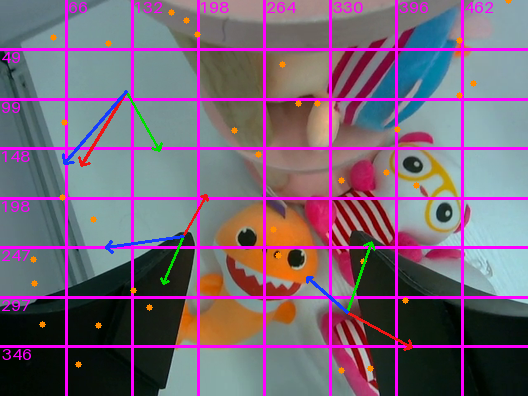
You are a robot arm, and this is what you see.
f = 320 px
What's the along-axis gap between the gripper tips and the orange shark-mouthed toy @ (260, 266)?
8.1 cm
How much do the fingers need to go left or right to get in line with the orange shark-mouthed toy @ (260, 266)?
Left: 1.0 cm
